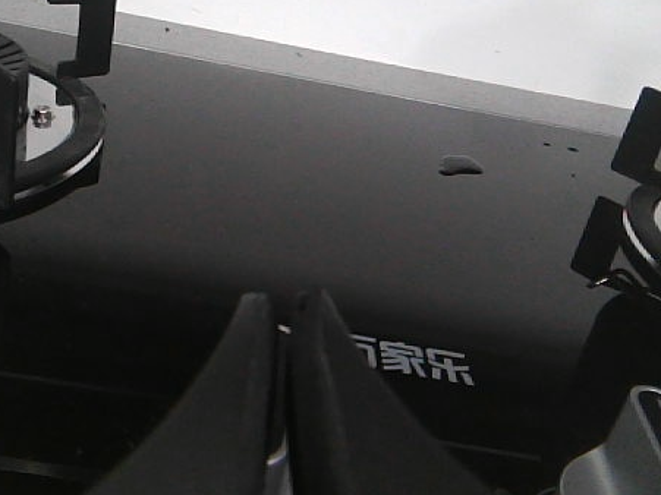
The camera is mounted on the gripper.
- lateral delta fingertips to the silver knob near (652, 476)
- right by 0.089 metres
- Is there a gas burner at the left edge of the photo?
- Yes, partly in view
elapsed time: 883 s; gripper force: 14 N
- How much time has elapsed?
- The elapsed time is 883 s.
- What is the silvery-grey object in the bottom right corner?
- A stove control knob
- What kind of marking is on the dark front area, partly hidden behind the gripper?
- Light-coloured Chinese characters
